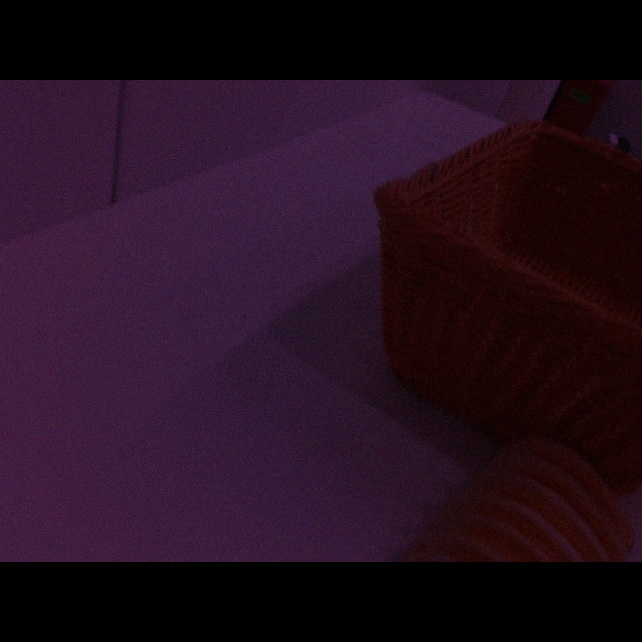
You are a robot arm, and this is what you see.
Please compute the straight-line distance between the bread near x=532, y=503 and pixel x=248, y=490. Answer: 109 millimeters
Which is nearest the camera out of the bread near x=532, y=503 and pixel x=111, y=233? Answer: the bread near x=532, y=503
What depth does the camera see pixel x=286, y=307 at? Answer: 357 millimeters
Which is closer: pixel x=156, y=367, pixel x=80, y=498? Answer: pixel x=80, y=498
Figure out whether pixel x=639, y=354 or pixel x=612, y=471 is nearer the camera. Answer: pixel x=639, y=354
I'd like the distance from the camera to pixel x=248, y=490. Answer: 248 millimeters
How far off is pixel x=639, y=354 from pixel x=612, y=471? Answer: 68 millimeters
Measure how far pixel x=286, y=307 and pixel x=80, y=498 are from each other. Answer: 165 millimeters
